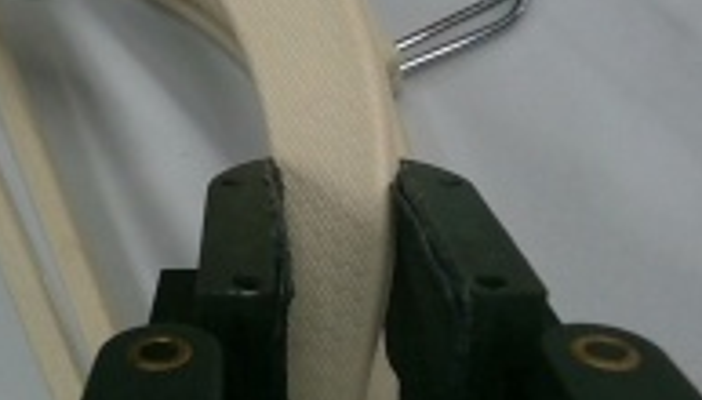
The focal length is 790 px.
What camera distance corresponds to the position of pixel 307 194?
0.092m

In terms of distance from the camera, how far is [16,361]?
0.470ft

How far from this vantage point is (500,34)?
164mm

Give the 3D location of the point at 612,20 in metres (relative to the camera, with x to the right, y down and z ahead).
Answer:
(0.052, -0.036, 0.164)

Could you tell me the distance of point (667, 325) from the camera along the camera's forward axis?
0.472 feet

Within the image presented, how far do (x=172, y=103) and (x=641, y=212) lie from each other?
9.3 cm

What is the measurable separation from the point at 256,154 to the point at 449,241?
0.272 feet

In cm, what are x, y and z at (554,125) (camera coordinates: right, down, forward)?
(3.9, -1.4, 15.7)

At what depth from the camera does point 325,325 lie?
9.2cm

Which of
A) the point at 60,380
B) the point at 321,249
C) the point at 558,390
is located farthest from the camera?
the point at 60,380

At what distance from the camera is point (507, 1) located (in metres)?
0.166

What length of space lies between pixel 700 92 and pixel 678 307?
4.3cm

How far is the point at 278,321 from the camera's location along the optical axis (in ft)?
0.234

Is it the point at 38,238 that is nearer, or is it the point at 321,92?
the point at 321,92

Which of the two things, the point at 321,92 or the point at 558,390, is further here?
the point at 321,92

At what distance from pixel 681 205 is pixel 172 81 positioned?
10.1 cm

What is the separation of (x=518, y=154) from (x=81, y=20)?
0.096 meters

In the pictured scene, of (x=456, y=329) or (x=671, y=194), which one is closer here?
(x=456, y=329)

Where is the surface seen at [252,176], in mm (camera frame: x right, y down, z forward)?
(-11, -3, 91)

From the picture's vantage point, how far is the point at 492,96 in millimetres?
159

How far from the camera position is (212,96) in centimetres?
16.1

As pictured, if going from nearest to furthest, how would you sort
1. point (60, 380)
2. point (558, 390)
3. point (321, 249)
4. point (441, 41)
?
point (558, 390) < point (321, 249) < point (60, 380) < point (441, 41)
